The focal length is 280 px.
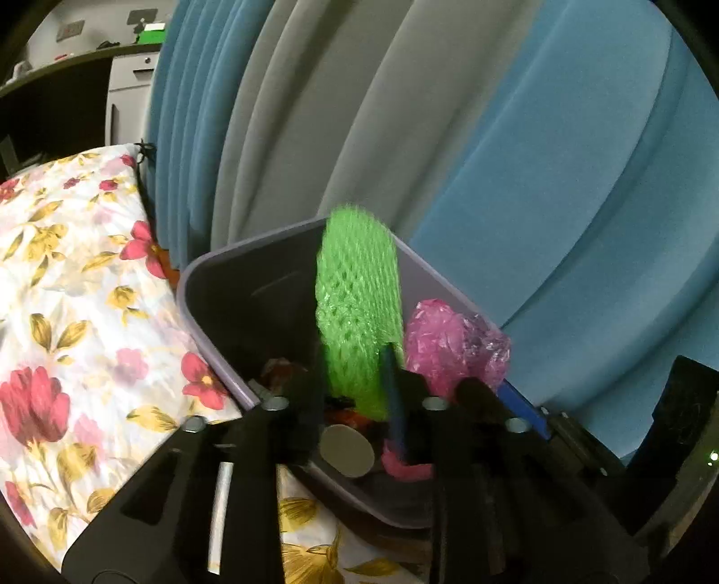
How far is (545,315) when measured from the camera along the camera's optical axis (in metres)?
0.22

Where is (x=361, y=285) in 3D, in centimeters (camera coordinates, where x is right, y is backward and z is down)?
(0.2, -13.3, 0.0)

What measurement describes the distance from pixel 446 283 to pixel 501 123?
0.573ft

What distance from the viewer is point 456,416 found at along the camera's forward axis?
7.1 cm

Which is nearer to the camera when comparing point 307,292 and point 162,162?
point 307,292

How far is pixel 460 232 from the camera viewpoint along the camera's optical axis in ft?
0.85

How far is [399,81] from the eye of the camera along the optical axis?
0.20m

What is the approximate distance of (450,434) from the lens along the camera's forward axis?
0.210 feet

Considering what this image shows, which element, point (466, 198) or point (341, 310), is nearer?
point (341, 310)

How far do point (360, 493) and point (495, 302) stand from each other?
9.06 inches

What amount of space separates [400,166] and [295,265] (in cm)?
14.8

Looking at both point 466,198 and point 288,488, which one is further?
point 466,198

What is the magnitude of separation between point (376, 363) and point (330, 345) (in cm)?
2.2

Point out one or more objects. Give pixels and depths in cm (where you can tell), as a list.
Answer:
- green foam net [357, 310]
- floral bedspread [68, 315]
- grey bin [211, 288]: 18.0 cm

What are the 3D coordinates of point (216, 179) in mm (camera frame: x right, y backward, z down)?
(-229, -382, -175)

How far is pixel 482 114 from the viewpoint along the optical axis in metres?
0.21

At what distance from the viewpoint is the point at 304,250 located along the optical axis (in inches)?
10.51

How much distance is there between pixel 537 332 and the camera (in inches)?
9.03
